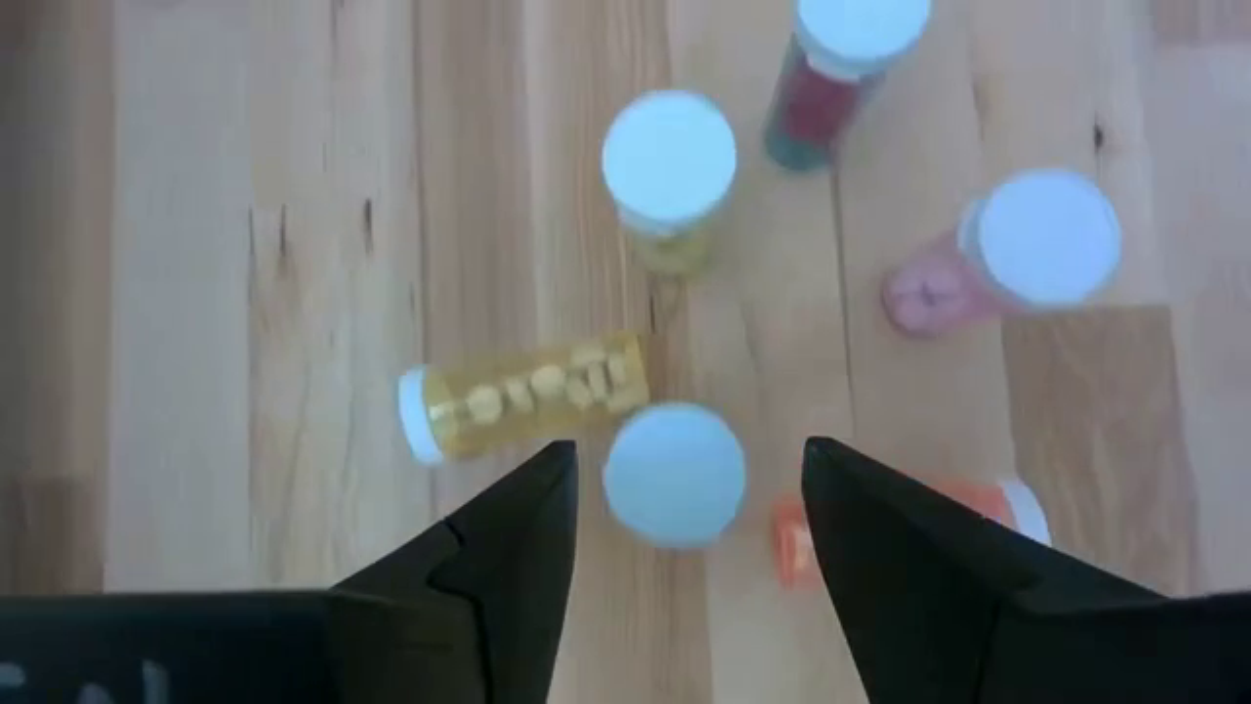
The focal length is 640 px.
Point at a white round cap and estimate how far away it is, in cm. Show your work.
Location: (1048, 227)
Edge pixels: (976, 238), (1121, 238)
Size in the image = 1121 - 976 = 145 px
Physical size ≈ 2.6 cm
Distance = focal length · physical size / size in the image = 640 · 2.6 / 145 = 11.5 cm
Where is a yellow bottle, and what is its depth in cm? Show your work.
Location: (489, 403)
Edge pixels: (401, 419), (643, 375)
Size in the image = √((643 - 401)² + (419 - 375)²) = 246 px
Physical size ≈ 6.6 cm
Distance = focal length · physical size / size in the image = 640 · 6.6 / 246 = 17.2 cm
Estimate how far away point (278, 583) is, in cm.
18.2
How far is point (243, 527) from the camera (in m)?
0.184
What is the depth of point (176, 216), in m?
0.193
